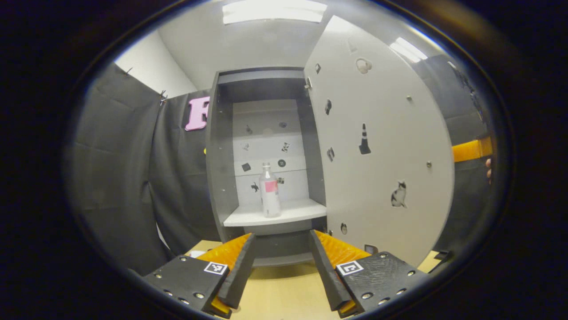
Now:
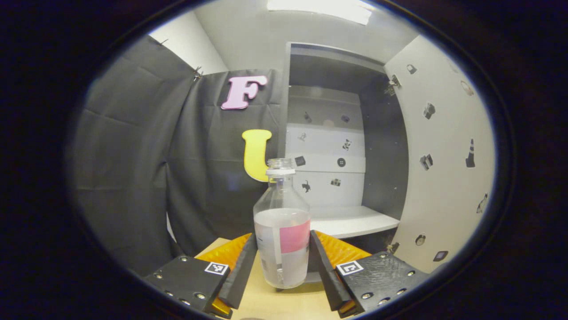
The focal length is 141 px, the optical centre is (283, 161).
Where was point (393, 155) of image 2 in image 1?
[318, 151]
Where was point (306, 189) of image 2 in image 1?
[255, 189]
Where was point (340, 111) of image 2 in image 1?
[278, 119]
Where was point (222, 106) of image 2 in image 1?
[186, 128]
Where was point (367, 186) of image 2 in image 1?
[309, 180]
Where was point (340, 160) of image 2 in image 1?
[280, 161]
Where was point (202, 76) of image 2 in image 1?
[167, 100]
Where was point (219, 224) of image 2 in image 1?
[198, 227]
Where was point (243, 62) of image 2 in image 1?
[206, 76]
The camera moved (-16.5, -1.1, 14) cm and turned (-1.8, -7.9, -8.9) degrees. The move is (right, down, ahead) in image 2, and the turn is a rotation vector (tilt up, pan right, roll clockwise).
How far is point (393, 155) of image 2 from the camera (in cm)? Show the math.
Match in image 1: (318, 151)
Lens distortion: too large to triangulate
Depth by eye ~ 38.5 cm
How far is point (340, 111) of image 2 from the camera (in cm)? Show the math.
Match in image 1: (278, 119)
Lens distortion: too large to triangulate
Depth by eye ~ 62.2 cm
